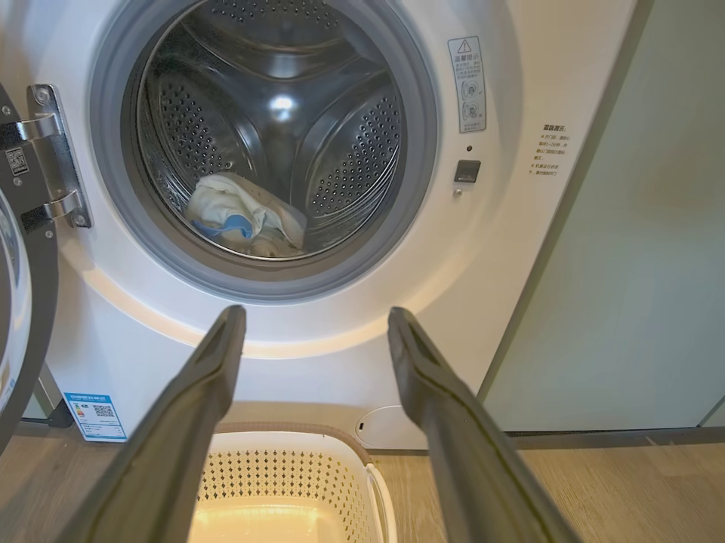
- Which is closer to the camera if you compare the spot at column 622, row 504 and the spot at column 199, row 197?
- The spot at column 199, row 197, it seems.
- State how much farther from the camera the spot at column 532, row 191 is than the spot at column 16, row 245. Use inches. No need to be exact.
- The gap is 7 inches.
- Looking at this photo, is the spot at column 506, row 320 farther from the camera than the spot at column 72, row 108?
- yes
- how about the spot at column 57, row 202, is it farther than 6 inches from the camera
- yes
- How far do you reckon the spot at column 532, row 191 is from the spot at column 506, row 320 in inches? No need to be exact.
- Approximately 7 inches.
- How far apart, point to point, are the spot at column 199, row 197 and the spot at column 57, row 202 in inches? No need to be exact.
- Estimated: 8 inches.
